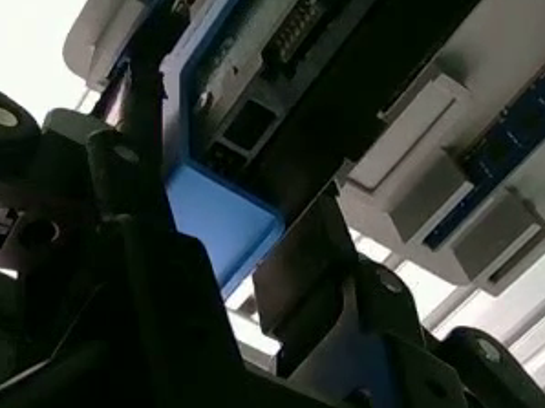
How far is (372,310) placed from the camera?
0.380 feet

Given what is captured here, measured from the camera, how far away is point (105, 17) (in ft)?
0.841

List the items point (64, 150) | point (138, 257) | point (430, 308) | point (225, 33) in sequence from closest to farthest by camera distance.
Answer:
point (138, 257) → point (64, 150) → point (225, 33) → point (430, 308)

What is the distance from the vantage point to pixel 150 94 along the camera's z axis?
0.451 ft

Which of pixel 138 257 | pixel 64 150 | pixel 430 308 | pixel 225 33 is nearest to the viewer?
pixel 138 257

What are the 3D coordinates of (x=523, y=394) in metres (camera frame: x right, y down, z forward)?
(0.037, 0.028, 0.115)

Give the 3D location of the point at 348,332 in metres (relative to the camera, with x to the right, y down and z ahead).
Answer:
(0.011, 0.019, 0.113)

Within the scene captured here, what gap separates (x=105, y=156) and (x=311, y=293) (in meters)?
0.045

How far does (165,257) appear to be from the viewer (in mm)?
89

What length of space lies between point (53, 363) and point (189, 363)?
0.016 metres

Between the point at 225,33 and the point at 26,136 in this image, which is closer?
the point at 26,136

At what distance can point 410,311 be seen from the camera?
0.121 m

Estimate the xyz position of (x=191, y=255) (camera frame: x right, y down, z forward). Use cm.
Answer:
(-1.1, 0.7, 9.3)

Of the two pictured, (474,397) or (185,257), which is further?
(474,397)

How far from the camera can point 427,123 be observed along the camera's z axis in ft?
0.930

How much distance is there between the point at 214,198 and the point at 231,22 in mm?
37

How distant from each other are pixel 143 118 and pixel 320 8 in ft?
0.120

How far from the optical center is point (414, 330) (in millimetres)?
117

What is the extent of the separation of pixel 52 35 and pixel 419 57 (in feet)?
0.603

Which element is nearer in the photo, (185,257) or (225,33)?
(185,257)

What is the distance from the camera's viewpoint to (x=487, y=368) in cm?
11.7

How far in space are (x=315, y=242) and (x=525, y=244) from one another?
0.192 meters

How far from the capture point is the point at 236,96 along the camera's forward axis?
0.382 feet
